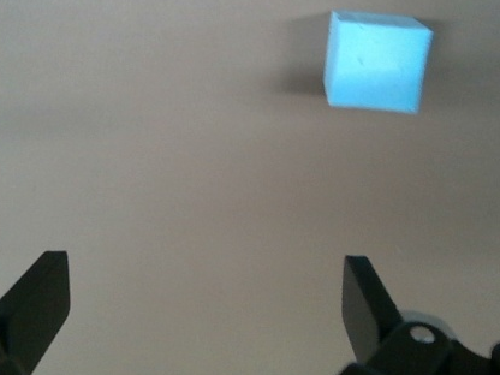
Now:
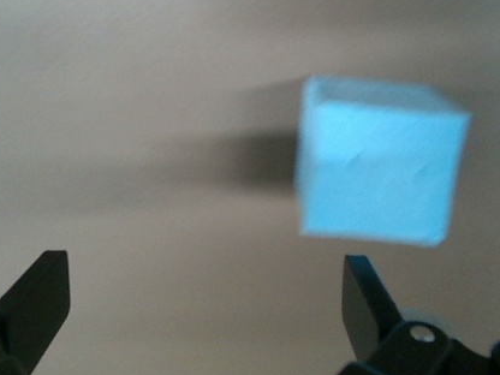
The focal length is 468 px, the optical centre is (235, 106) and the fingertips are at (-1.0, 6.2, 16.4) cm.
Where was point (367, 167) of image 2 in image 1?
[368, 64]
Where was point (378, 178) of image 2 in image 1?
[375, 71]
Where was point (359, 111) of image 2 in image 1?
[363, 28]
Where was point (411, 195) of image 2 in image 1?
[396, 81]
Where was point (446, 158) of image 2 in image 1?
[418, 57]
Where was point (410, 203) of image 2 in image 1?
[396, 86]
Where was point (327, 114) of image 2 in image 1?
[342, 31]
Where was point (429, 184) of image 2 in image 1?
[407, 74]
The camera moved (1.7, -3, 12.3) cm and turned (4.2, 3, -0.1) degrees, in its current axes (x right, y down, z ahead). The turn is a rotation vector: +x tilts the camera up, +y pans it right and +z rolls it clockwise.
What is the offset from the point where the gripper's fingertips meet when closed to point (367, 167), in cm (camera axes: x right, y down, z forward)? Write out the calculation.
Same point in image 1: (368, 64)
Lens distortion: small
With the camera's turn undone = (368, 64) rotated by (-4.2, -3, 0.1) degrees = (341, 99)
Parallax in y = 99 - 167 = -68 px
Pixels from centre = 99 - 106 = -7 px
Depth = (focal length * move down - pixels from centre * move ahead) / parallax = (468 * (-3) - (-7) * 12.3) / (-68) = (-1404 - (-86.1)) / (-68) = -1317.9 / (-68) = 19.4 cm
Right of the camera = (x - centre x) * depth / focal length = (367 - 235) * 19.4 / 468 = 5.5 cm
Down from the camera = (y - centre y) * depth / focal length = (167 - 106) * 19.4 / 468 = 2.5 cm
From the fingertips = (right, down, depth) - fingertips = (5.5, 2.5, 19.4) - (-1.0, 6.2, 16.4) = (6.5, -3.7, 3.0) cm
Between the fingers? no
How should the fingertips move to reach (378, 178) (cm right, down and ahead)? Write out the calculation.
Same point in image 1: (375, 71)
Lens distortion: small
With the camera's turn undone = (375, 71) rotated by (-4.2, -3, 0.1) degrees = (348, 106)
Parallax in y = 106 - 178 = -72 px
Pixels from centre = 106 - 106 = 0 px
Depth = (focal length * move down - pixels from centre * move ahead) / parallax = (468 * (-3) - 0 * 12.3) / (-72) = (-1404 - 0) / (-72) = -1404 / (-72) = 19.5 cm
Right of the camera = (x - centre x) * depth / focal length = (378 - 235) * 19.5 / 468 = 6.0 cm
Down from the camera = (y - centre y) * depth / focal length = (178 - 106) * 19.5 / 468 = 3.0 cm
From the fingertips = (right, down, depth) - fingertips = (6.0, 3.0, 19.5) - (-1.0, 6.2, 16.4) = (7.0, -3.2, 3.1) cm
Between the fingers? no
